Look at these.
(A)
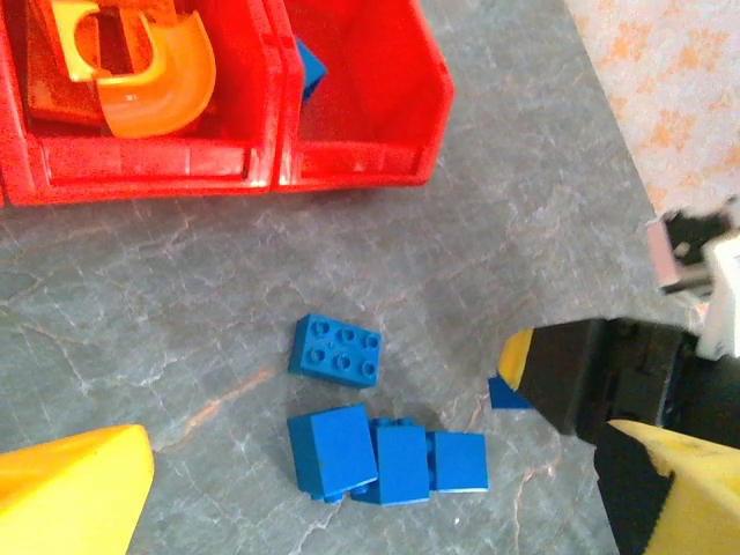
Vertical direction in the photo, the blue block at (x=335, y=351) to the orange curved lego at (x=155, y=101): up.
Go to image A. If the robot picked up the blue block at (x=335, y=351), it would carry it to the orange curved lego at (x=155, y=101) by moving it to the left in the frame.
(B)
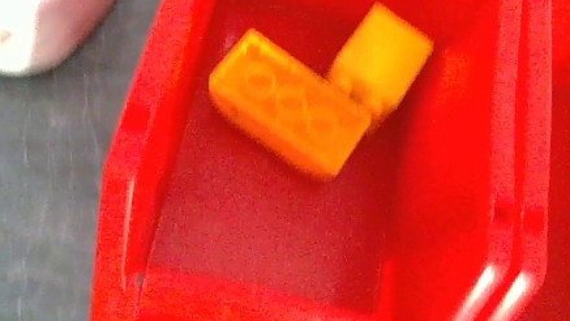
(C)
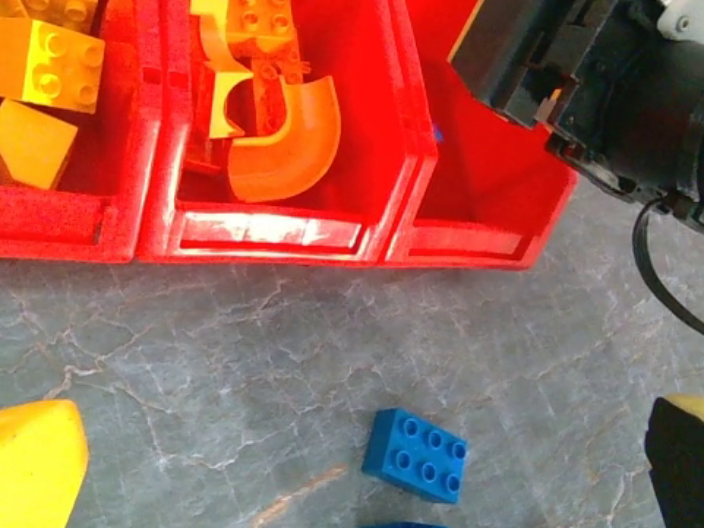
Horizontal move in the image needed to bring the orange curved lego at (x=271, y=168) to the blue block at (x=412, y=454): right.
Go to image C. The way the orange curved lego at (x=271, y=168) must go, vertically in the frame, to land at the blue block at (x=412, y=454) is down.
